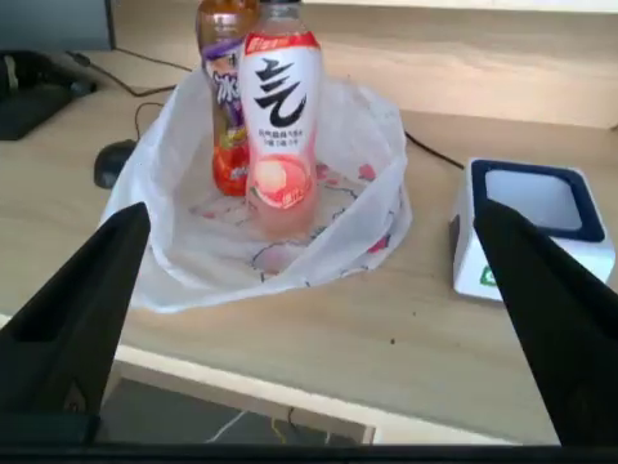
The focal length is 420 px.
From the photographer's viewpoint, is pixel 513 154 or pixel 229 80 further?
pixel 513 154

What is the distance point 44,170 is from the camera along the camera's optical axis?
50.0 cm

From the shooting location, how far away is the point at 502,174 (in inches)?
14.35

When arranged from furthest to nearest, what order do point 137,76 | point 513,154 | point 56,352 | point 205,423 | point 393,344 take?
point 205,423 > point 137,76 > point 513,154 > point 393,344 > point 56,352

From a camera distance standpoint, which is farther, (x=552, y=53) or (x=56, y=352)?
(x=552, y=53)

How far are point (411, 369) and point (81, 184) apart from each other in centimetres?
40.4

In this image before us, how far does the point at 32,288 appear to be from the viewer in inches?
13.54

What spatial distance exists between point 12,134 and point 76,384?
0.630 metres

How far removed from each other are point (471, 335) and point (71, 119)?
24.17 inches

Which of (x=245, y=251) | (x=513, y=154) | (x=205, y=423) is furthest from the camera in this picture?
(x=205, y=423)

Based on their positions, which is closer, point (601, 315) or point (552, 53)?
point (601, 315)

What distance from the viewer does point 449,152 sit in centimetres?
54.2

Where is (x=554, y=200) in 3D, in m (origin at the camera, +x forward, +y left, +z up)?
(0.341, -0.190, 0.025)

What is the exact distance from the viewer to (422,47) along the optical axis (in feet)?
1.969

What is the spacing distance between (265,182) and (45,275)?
0.209 meters

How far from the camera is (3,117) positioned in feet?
1.961

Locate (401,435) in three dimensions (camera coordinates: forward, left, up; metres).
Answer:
(0.266, -0.057, -0.125)

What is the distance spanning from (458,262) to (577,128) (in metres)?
0.405

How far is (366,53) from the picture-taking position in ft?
2.029

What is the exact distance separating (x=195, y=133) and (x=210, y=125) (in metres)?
0.020

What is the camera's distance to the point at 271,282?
0.293 m

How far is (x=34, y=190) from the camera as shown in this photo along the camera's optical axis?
0.465 m

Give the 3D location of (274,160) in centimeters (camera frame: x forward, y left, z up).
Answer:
(33.9, 2.8, 5.7)
